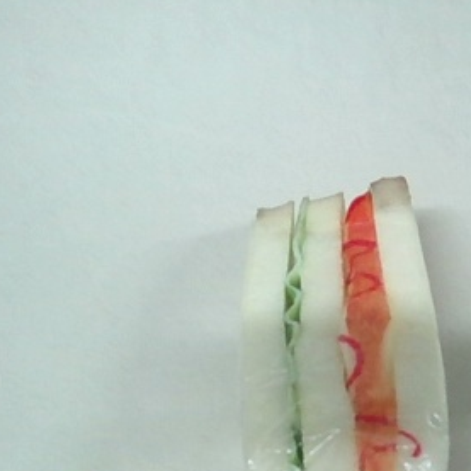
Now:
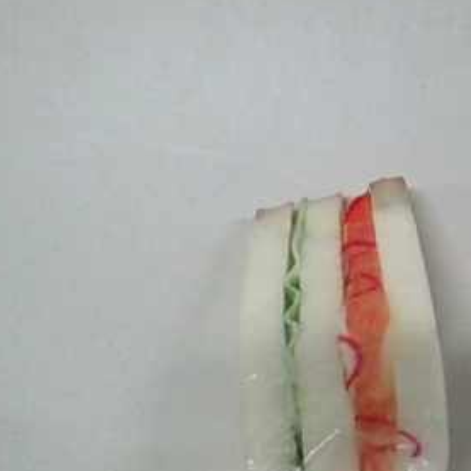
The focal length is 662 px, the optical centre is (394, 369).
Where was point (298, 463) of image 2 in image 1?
moved
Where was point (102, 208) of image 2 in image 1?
[95, 177]
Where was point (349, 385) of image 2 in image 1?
moved
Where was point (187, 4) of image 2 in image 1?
out of view
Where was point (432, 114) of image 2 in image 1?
[401, 111]
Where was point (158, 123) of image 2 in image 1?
[151, 102]
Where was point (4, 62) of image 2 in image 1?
[6, 34]
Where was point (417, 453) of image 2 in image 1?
moved
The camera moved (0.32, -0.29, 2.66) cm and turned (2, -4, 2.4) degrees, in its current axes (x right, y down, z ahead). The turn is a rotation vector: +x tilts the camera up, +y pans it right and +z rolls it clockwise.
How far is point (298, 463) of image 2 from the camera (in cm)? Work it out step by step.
Match in image 1: it moved, so can't triangulate
Depth ≈ 13.8 cm
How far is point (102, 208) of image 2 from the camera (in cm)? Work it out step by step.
Match in image 1: (95, 177)
Lens distortion: small
With the camera's turn undone = (95, 177) rotated by (-2, 4, -2.4) degrees = (144, 218)
Disparity in x = 144 − 102 = 42 px
Pixels from centre = 144 − 394 = -250 px
Depth = (focal length × move right − pixels from centre × move ahead) / disparity = (662 × 0.32 − (-250) × 2.66) / 42 = (211.84 − (-665)) / 42 = 876.84 / 42 = 20.9 cm
